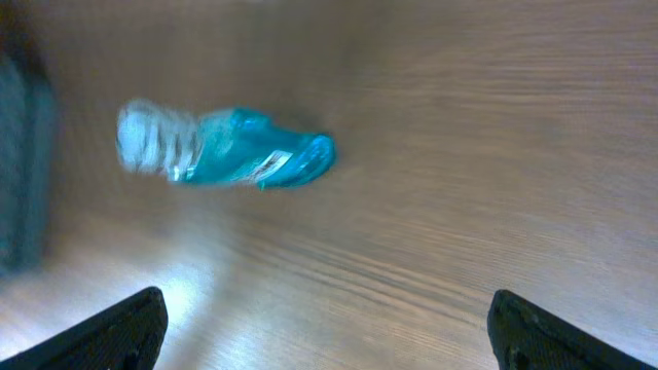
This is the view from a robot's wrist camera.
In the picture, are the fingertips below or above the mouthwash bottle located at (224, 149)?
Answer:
In the picture, the fingertips are below the mouthwash bottle located at (224, 149).
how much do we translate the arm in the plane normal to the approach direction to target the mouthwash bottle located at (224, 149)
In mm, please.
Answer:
Shift 63 millimeters left and 5 millimeters up.
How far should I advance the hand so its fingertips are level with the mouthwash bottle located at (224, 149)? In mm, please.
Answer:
Around 124 millimeters to go.
